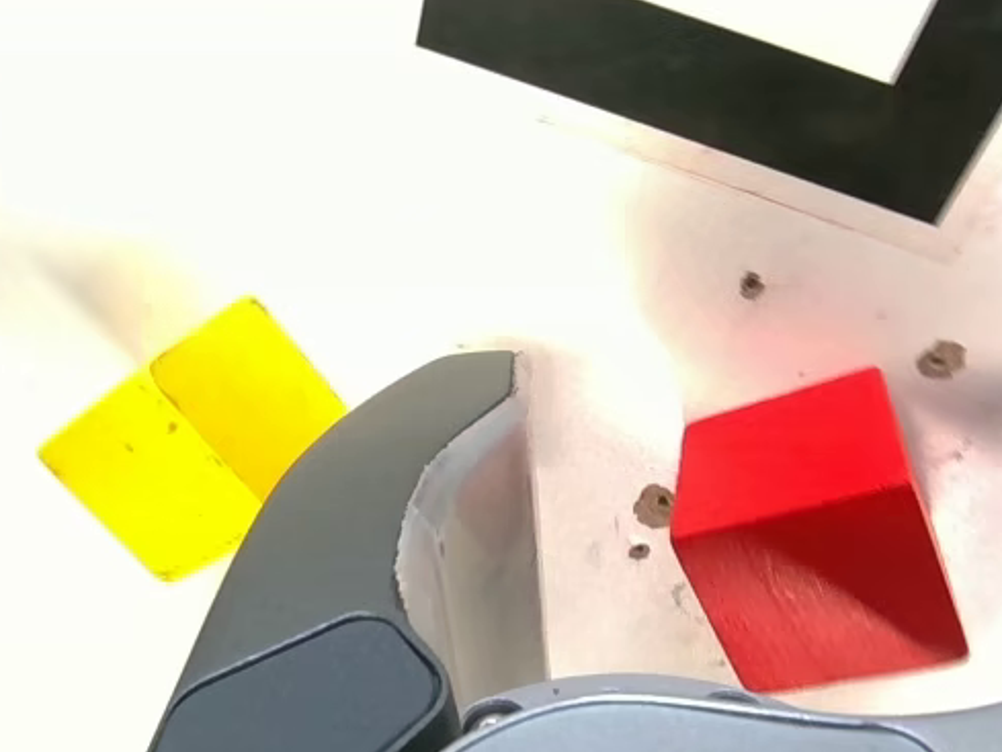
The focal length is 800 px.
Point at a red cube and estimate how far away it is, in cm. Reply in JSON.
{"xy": [816, 533], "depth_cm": 12.8}
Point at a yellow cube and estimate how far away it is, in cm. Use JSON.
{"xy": [197, 435], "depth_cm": 15.0}
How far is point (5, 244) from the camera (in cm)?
18.7
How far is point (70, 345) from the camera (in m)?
0.198
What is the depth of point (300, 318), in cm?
17.9
